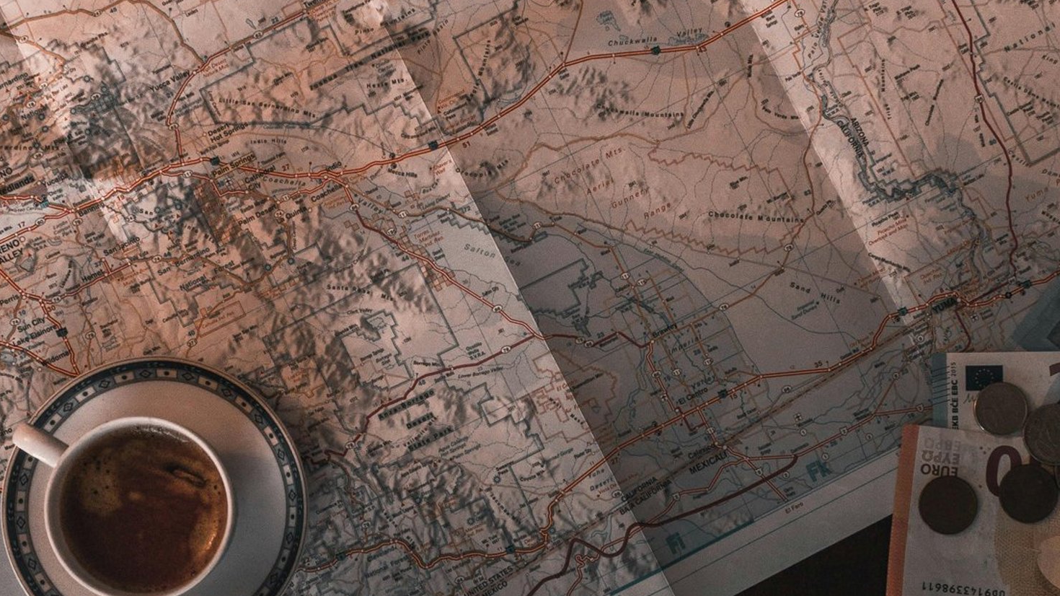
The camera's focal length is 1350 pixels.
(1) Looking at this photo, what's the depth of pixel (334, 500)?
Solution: 52 cm
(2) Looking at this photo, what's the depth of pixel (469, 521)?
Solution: 52 cm
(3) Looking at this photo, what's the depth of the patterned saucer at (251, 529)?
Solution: 49 cm
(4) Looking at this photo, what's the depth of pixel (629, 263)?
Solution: 53 cm
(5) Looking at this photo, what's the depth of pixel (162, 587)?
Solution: 48 cm
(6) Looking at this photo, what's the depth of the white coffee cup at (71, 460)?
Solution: 47 cm
